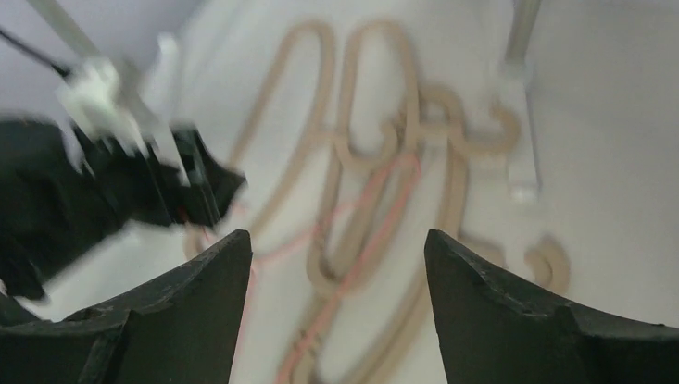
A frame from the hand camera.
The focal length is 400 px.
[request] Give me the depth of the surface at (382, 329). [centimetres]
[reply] Close to 41.8 cm.
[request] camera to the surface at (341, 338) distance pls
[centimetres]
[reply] The camera is 42.2 cm from the surface at (341, 338).
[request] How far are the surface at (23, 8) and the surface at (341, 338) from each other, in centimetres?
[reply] 63.1 cm or so.
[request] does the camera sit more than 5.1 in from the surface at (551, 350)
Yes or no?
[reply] no
